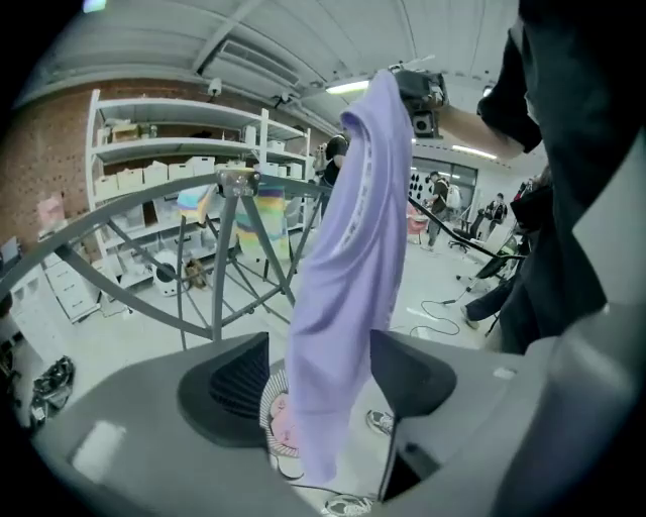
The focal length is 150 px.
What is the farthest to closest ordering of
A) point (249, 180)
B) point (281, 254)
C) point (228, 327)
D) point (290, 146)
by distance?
1. point (290, 146)
2. point (228, 327)
3. point (281, 254)
4. point (249, 180)

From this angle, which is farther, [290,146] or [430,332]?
[290,146]

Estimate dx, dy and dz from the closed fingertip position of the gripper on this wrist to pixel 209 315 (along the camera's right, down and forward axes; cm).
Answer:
(-86.7, 37.5, 86.4)

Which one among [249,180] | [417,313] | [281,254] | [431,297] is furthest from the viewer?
[431,297]

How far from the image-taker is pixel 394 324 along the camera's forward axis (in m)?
1.06

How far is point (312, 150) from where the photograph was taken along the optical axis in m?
3.36

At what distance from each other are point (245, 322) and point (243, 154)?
8.006 feet

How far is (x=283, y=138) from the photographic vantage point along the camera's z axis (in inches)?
96.39

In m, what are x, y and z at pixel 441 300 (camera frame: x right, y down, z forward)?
(1.244, 0.427, 1.328)

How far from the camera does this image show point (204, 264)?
1.63 m

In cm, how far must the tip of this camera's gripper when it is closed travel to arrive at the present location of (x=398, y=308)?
134.6

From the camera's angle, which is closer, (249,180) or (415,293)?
(249,180)

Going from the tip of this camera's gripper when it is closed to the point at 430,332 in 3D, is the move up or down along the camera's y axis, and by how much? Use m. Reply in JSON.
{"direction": "down", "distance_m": 0.511}

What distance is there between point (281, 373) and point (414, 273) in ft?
6.28

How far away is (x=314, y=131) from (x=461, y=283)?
14.417ft

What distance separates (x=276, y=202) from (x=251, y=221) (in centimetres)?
11.4

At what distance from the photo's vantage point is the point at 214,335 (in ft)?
1.00

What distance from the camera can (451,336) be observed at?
3.010 ft

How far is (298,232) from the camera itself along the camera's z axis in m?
3.02

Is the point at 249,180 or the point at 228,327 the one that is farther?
the point at 228,327

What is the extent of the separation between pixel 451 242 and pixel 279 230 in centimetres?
456.3

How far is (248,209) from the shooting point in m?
0.31

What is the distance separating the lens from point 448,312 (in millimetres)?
1165

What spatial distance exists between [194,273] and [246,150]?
1.76 m

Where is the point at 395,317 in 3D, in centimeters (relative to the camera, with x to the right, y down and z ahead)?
(59.0, 47.0, 112.5)

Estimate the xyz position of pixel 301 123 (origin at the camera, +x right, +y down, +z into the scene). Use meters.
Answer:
(-0.471, -3.082, 2.771)

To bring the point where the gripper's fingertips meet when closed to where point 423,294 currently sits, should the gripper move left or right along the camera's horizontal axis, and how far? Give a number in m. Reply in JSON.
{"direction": "right", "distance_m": 1.061}
